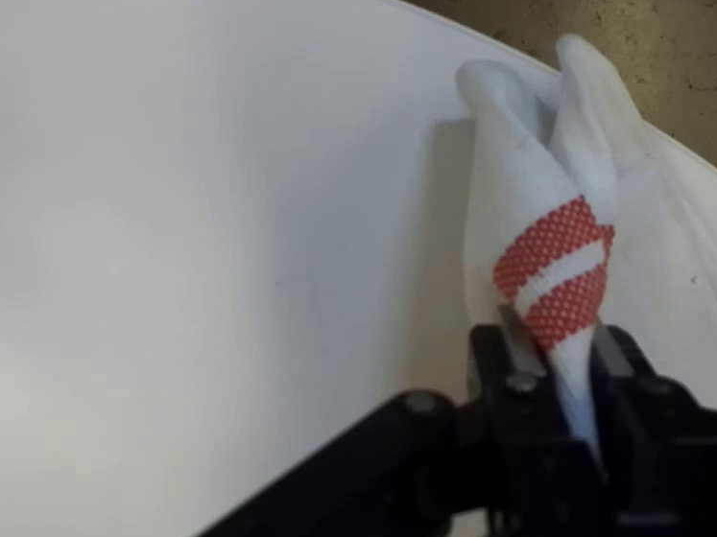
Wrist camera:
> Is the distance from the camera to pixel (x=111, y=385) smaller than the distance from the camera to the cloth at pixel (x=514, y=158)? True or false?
False
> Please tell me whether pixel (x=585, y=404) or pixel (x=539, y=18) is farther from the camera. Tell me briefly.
Given pixel (x=585, y=404) and pixel (x=539, y=18), the farther one from the lens is pixel (x=539, y=18).
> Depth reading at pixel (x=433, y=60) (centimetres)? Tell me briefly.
The range from the camera to pixel (x=433, y=60) is 20.9 centimetres.
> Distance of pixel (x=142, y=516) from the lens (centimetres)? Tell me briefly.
The distance between the lens and pixel (x=142, y=516) is 21.1 centimetres.
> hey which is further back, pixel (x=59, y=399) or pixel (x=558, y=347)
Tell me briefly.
Depth comparison of pixel (x=59, y=399) and pixel (x=558, y=347): the farther is pixel (x=59, y=399).
